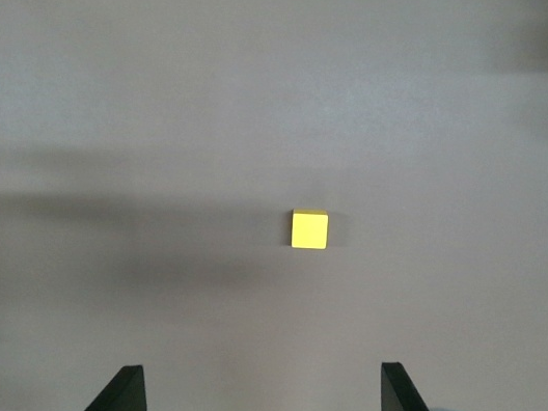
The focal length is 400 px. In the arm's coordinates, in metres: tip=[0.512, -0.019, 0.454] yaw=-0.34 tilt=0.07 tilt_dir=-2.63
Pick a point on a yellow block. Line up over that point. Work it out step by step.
Yellow block: at (309, 223)
Spot straight below the gripper: (293, 216)
Gap right in the image ≈ 0.022 m
Gap up in the image ≈ -0.009 m
Image right, in the arm's axes = (cos(yaw), sin(yaw)) = (cos(-0.34), sin(-0.34)) = (0.943, -0.333)
Image up, in the arm's axes = (-sin(yaw), cos(yaw)) = (0.333, 0.943)
Move = gap right × image right + gap up × image up = 0.022 × (0.943, -0.333) + (-0.009) × (0.333, 0.943) = (0.018, -0.016) m
New position = tip + move = (0.512, -0.019) + (0.018, -0.016) = (0.530, -0.035) m
Length of the move = √(0.018² + (-0.016)²) = 0.024 m
Lined up to begin with (within 0.02 m)? 0.024 ≥ 0.02, so no
